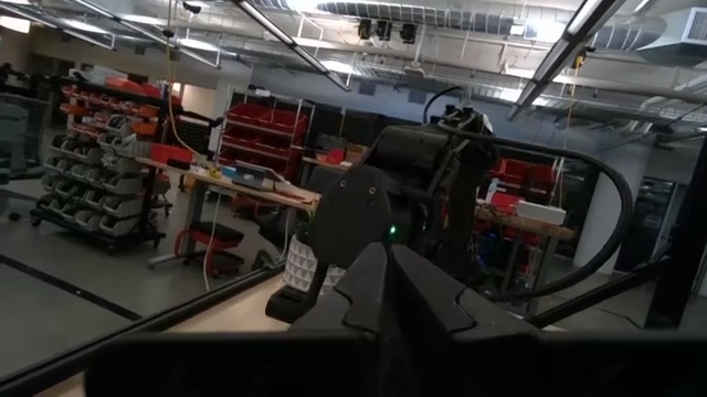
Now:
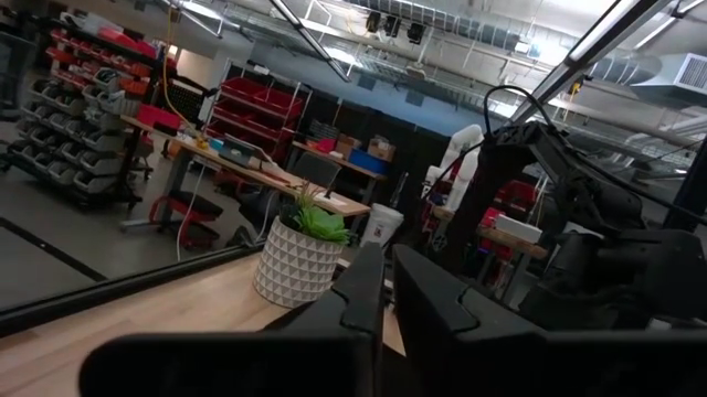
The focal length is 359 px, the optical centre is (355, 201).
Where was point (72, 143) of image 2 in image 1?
[94, 191]
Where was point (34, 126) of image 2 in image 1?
[58, 179]
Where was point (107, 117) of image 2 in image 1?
[123, 161]
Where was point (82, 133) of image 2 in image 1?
[101, 180]
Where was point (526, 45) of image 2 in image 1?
[521, 27]
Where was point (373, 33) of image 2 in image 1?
[367, 40]
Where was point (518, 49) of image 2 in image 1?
[513, 32]
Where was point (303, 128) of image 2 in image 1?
[310, 143]
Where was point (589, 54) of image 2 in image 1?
[587, 26]
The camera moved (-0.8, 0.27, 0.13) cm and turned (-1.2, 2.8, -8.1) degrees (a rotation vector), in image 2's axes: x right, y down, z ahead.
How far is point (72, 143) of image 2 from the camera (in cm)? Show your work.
Same point in image 1: (94, 191)
Lens distortion: small
With the camera's turn undone = (94, 191) rotated by (1.2, -2.8, 8.1) degrees = (70, 144)
Disparity in x = 70 - 72 = -2 px, too small to triangulate
Estimated depth: about 282.4 cm
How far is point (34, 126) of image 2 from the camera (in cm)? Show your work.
Same point in image 1: (58, 179)
Lens distortion: small
With the camera's turn undone = (58, 179) rotated by (1.2, -2.8, 8.1) degrees = (33, 125)
Disparity in x = 33 - 34 = -1 px, too small to triangulate
Estimated depth: about 290.5 cm
